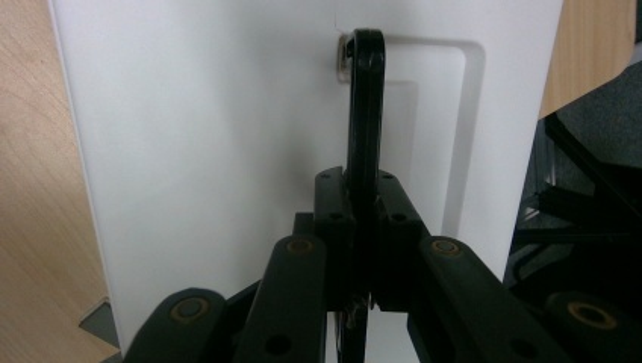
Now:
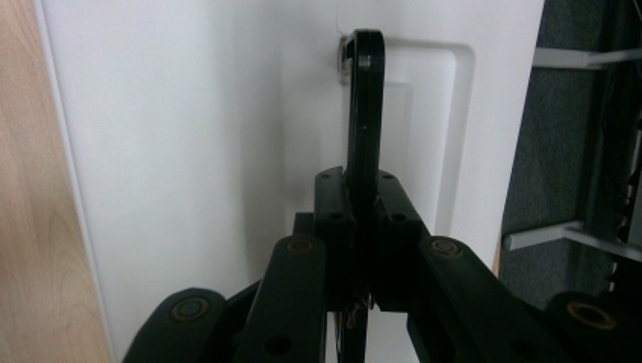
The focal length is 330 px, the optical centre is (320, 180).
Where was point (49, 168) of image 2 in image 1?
out of view
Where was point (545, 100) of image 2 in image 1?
out of view
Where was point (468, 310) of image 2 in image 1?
on the gripper
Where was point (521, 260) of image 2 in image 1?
[605, 95]
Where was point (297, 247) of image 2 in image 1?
on the gripper
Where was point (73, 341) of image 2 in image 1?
[23, 154]
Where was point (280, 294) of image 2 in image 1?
on the gripper
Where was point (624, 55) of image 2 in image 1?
out of view
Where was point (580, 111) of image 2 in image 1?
out of view
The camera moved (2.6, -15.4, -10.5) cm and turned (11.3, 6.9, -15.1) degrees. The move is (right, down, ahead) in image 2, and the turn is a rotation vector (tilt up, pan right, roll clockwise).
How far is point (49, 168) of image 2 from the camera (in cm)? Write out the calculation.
Match in image 1: out of view, so can't triangulate
Depth by eye ≈ 23.5 cm
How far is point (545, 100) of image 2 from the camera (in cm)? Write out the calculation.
Match in image 1: out of view, so can't triangulate
Depth by eye ≈ 130.3 cm
